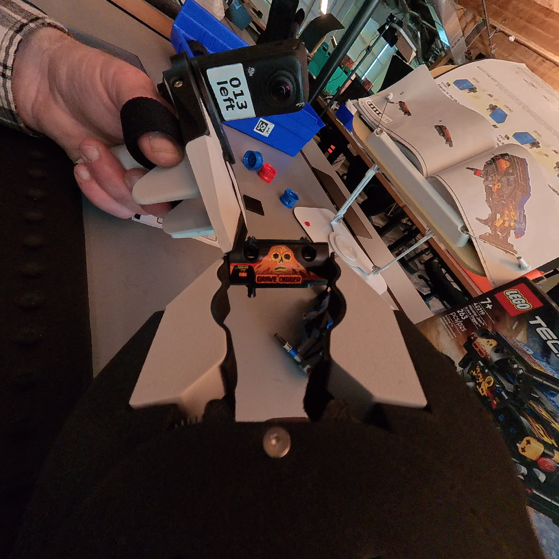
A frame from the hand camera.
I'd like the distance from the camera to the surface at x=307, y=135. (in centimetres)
About 57.0 cm from the camera.
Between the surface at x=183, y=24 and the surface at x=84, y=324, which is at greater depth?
The surface at x=183, y=24 is the more distant one.
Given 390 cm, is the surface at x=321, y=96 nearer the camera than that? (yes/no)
yes
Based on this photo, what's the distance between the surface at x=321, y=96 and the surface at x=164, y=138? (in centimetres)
Close to 274.2 cm.
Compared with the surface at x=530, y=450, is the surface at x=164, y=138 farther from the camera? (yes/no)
no
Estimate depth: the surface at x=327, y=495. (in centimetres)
Somewhere near 4.2 cm.
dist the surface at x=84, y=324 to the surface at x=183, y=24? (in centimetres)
Roughly 62.7 cm.
